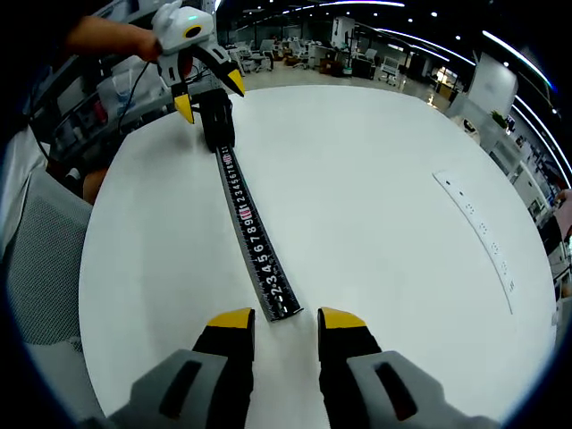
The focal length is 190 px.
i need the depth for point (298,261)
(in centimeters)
16.7 centimeters
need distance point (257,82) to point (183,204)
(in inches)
142.5 inches
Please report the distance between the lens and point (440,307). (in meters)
0.136 meters
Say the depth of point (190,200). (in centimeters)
20.3 centimeters
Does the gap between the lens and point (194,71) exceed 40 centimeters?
yep
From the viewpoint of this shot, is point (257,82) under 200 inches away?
yep
